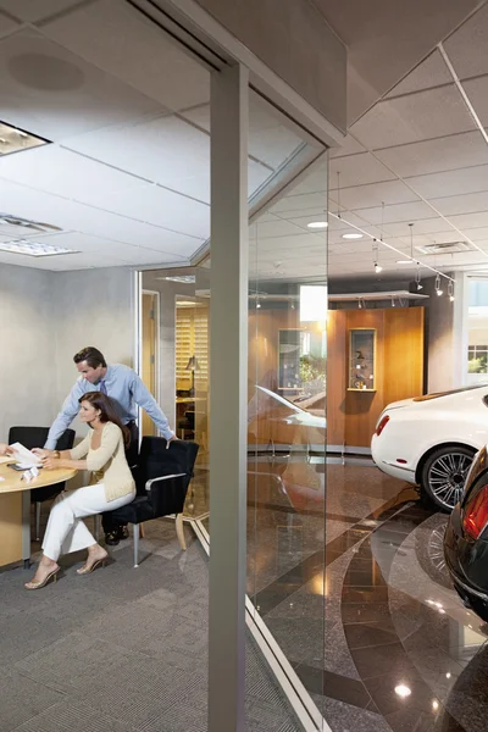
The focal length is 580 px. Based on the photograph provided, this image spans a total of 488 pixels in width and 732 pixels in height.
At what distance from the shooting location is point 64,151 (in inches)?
109

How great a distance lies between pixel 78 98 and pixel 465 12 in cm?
144

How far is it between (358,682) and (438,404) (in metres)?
3.76

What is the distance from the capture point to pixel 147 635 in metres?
3.30

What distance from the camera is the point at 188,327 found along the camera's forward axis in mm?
5289

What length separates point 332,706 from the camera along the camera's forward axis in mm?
2592

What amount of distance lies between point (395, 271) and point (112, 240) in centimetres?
542

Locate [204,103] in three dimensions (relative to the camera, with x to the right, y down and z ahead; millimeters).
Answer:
(-154, -1020, 2264)

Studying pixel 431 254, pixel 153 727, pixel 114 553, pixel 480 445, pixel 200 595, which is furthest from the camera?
pixel 431 254

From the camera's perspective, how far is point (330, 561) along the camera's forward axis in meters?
4.45

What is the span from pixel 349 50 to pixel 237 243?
1.04 m

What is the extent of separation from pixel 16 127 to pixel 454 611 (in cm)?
359

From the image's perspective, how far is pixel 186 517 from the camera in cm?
525

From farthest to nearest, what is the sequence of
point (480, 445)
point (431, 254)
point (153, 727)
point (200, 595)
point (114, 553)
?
point (431, 254) → point (480, 445) → point (114, 553) → point (200, 595) → point (153, 727)

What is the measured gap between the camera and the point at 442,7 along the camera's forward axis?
2002 mm

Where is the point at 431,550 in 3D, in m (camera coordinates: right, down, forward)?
(1.52, 1.50, 4.75)

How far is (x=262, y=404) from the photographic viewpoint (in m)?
2.50

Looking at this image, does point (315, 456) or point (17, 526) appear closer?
point (315, 456)

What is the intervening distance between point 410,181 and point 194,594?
330 centimetres

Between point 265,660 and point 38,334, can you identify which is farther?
point 38,334

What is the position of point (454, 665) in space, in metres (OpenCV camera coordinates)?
(1.06, 1.51, 2.95)

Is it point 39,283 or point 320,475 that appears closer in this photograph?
point 320,475

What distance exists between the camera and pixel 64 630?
3.39 meters
